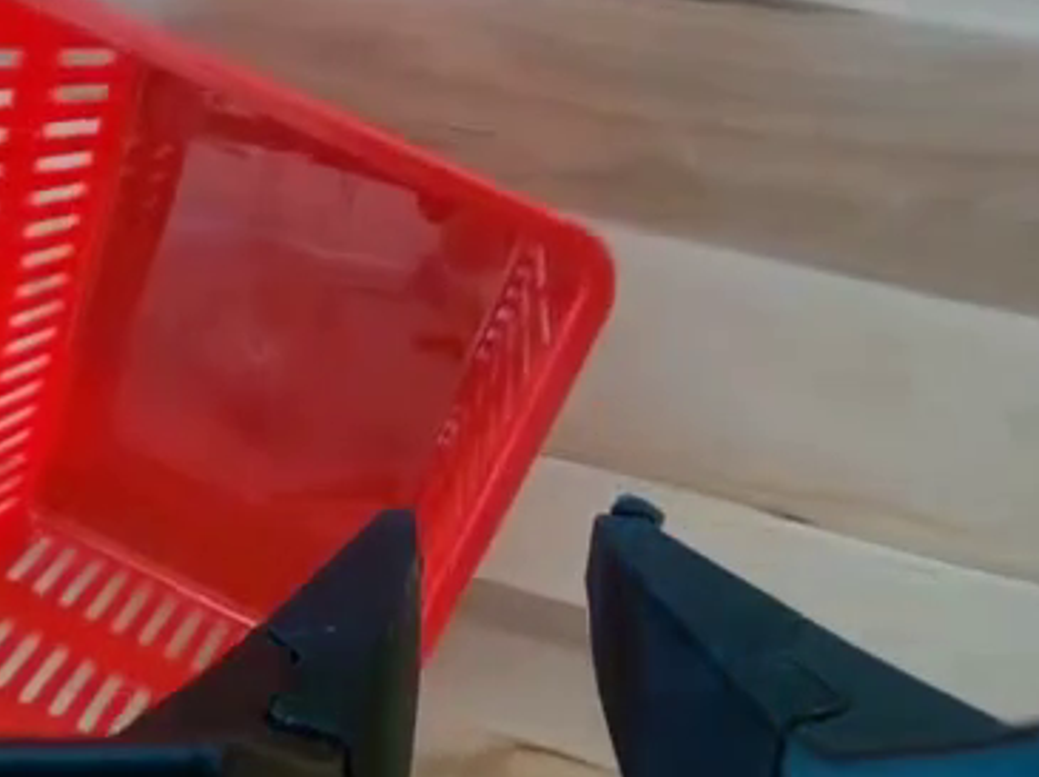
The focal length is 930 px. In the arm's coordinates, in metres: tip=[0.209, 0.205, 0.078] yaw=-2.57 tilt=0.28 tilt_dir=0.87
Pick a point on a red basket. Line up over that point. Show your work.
Red basket: at (217, 331)
Spot straight below the gripper: (552, 421)
Error right in the picture: about -0.079 m
Error up in the picture: about -0.011 m, after correcting for the viewing angle (in raw pixels, the point is above the landing spot)
Picture right, in the arm's axes = (cos(yaw), sin(yaw)) = (cos(-2.57), sin(-2.57)) = (-0.841, -0.541)
Picture up, in the arm's axes = (-sin(yaw), cos(yaw)) = (0.541, -0.841)
Move = error right * picture right + error up * picture up = -0.079 * (-0.841, -0.541) + (-0.011) * (0.541, -0.841) = (0.060, 0.052) m
New position = tip + move = (0.209, 0.205) + (0.060, 0.052) = (0.269, 0.257) m
Length of the move = sqrt(0.060^2 + 0.052^2) = 0.079 m
Lined up before moving (within 0.02 m)? 0.079 >= 0.02, so no
